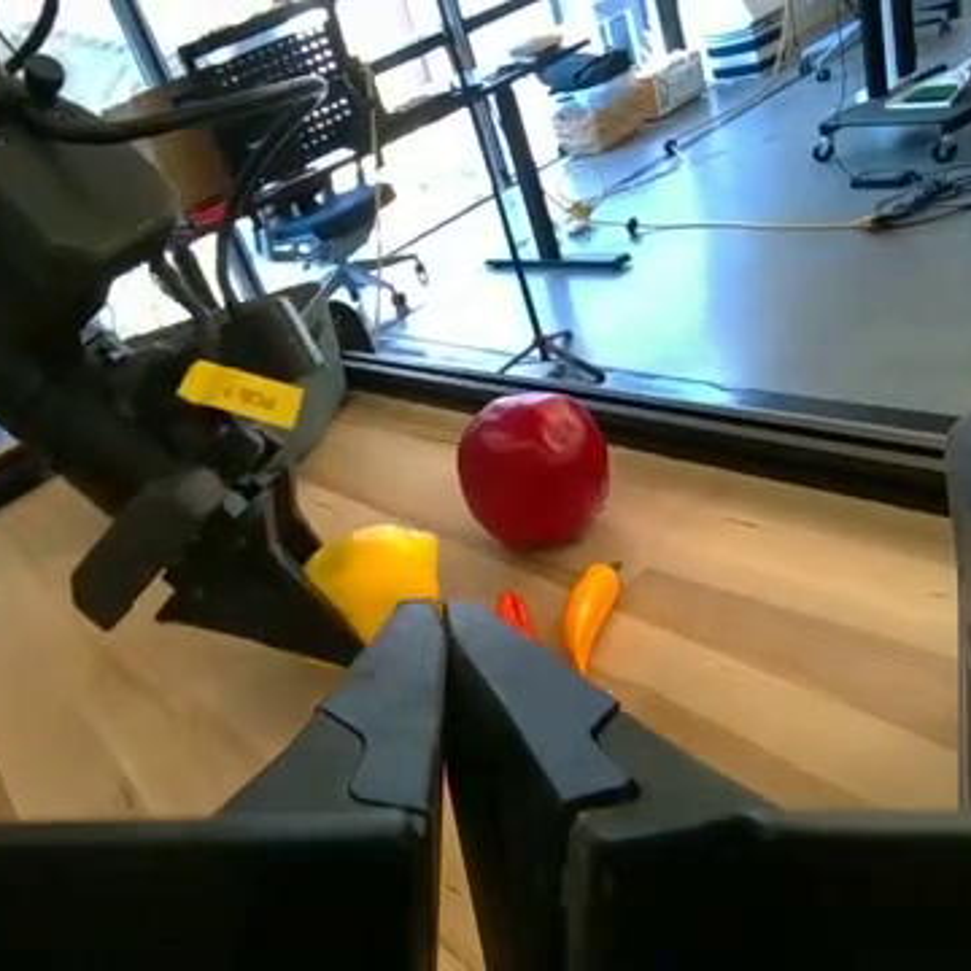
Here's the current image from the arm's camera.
left or right: which way does the red fruit located at (x=530, y=457) go to reach the yellow fruit located at (x=373, y=567)?
a) right
b) left
b
The yellow fruit located at (x=373, y=567) doesn't move. Which way, right or left, does the orange pepper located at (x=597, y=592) need to travel in the image to reach it?
a) left
b) right
a
Quick check: if the gripper pushes 10 centimetres straight ahead, do the fingertips go beyond the red fruit located at (x=530, y=457)?
a) No
b) Yes
a
